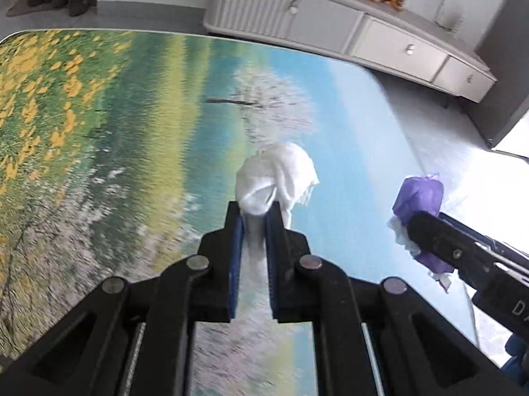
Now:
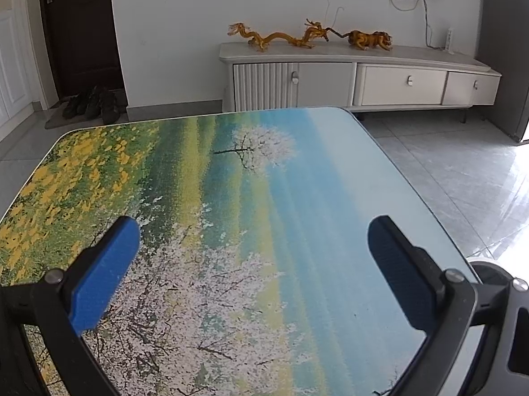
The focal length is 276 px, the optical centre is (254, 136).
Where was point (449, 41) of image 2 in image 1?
[458, 27]
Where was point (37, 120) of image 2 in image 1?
[0, 7]
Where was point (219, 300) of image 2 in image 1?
[214, 366]
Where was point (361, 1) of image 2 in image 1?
out of view
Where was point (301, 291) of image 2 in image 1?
hidden
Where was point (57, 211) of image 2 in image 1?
out of view
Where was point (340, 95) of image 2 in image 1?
[335, 39]
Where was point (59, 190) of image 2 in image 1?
out of view
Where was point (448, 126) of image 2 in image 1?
[429, 106]
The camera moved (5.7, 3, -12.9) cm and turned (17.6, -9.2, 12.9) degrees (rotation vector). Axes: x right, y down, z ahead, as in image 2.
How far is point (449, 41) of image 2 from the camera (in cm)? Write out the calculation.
Match in image 1: (458, 27)
Lens distortion: too large to triangulate
Estimated depth ~ 138.9 cm
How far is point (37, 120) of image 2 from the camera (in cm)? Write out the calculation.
Match in image 1: (0, 7)
Lens distortion: too large to triangulate
Estimated depth ~ 167.6 cm
